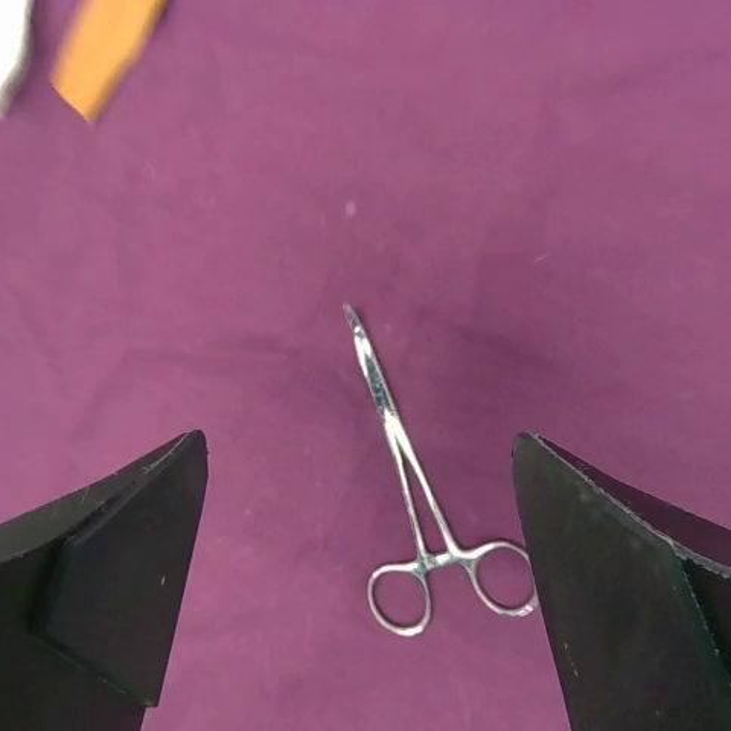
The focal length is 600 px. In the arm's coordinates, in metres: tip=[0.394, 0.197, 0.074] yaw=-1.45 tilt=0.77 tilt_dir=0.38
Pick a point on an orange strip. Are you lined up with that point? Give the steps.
Orange strip: pixel (110, 31)
Going straight down, the gripper lands at: (404, 400)
Error right in the image ≈ -0.107 m
Error up in the image ≈ 0.131 m
Image right, in the arm's axes = (cos(yaw), sin(yaw)) = (cos(-1.45), sin(-1.45)) = (0.121, -0.993)
Image up, in the arm's axes = (-sin(yaw), cos(yaw)) = (0.993, 0.121)
Move = error right * image right + error up * image up = -0.107 * (0.121, -0.993) + 0.131 * (0.993, 0.121) = (0.117, 0.122) m
New position = tip + move = (0.394, 0.197) + (0.117, 0.122) = (0.511, 0.319) m
Distance to move = sqrt(0.117^2 + 0.122^2) = 0.169 m
Lined up (within 0.02 m)? 0.169 >= 0.02, so no
